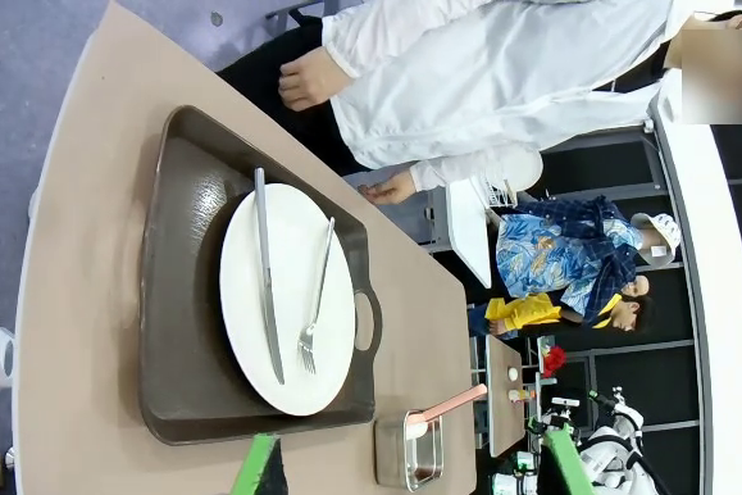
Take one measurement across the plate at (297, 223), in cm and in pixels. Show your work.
Real size: about 25.1 cm
Edge pixels: (268, 185), (306, 415)
Size in the image = sqrt((306 - 268)^2 + (415 - 185)^2) = 233 px
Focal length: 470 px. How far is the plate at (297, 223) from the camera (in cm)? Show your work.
Distance = focal length * real size / size in the image = 470 * 25.1 / 233 = 50.6 cm
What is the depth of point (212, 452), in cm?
38.1
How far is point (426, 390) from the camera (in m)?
0.933
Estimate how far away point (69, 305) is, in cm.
26.4
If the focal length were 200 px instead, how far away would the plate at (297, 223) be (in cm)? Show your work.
Distance = focal length * real size / size in the image = 200 * 25.1 / 233 = 21.5 cm
